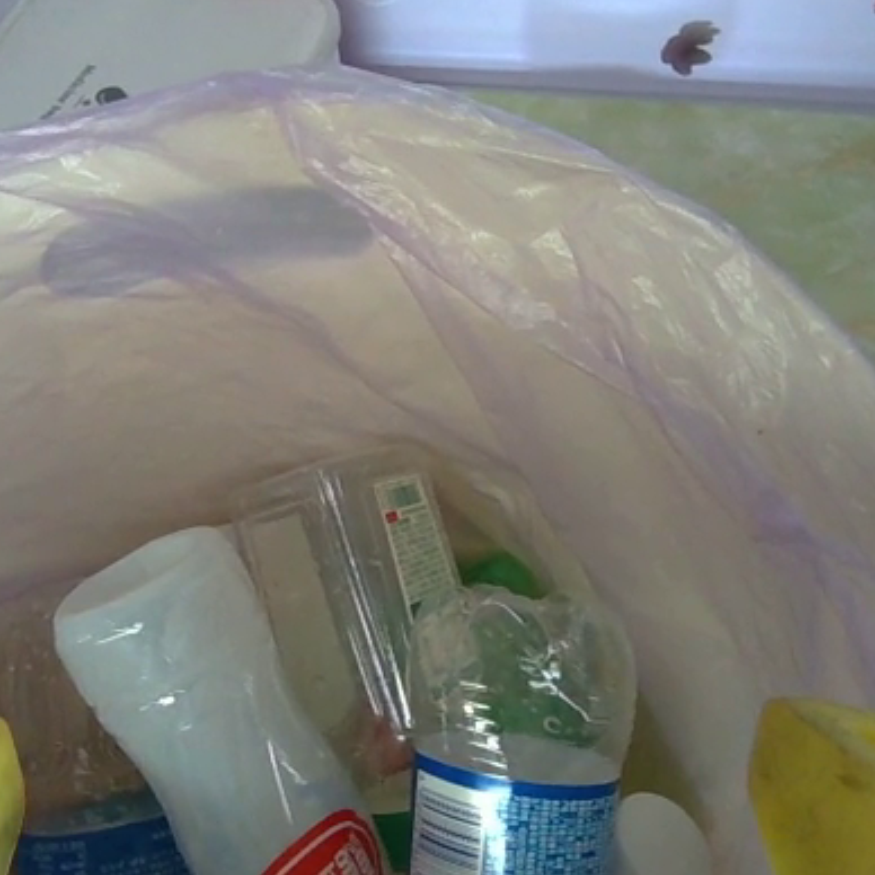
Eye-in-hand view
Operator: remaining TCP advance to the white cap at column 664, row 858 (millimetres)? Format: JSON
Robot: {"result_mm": 102}
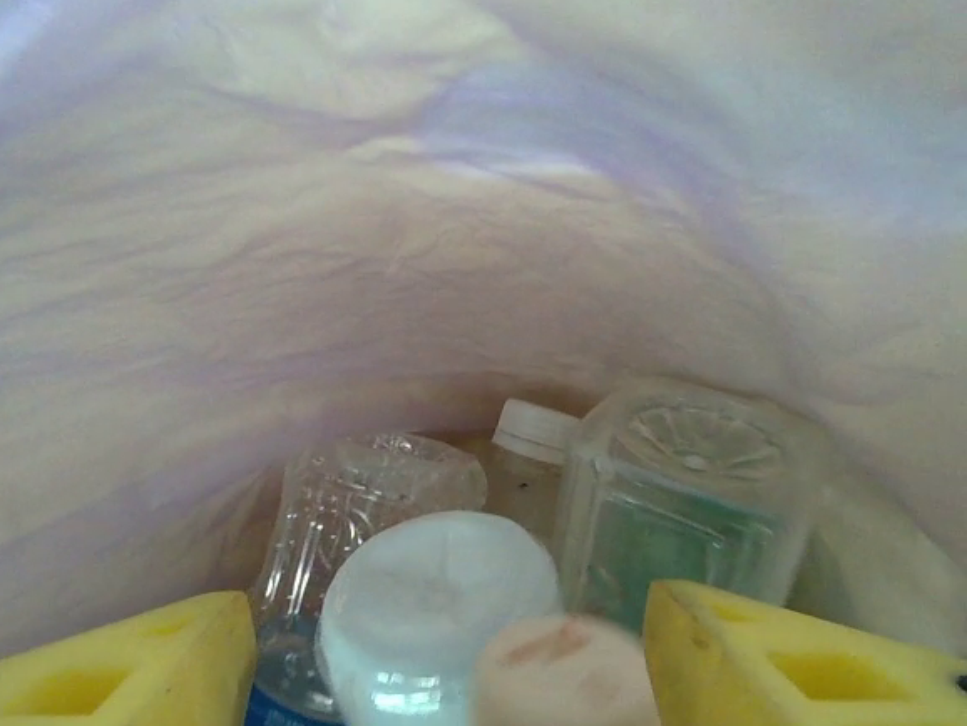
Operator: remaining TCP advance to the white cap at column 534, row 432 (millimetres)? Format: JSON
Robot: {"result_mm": 130}
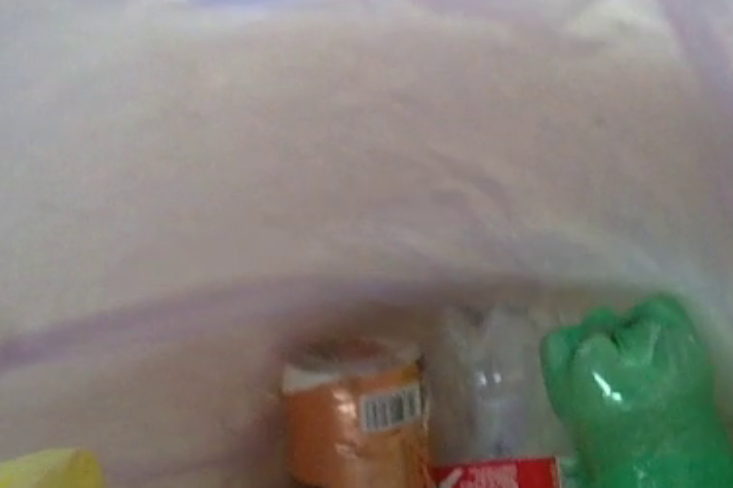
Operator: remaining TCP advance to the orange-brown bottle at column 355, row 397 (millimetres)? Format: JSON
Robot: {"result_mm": 154}
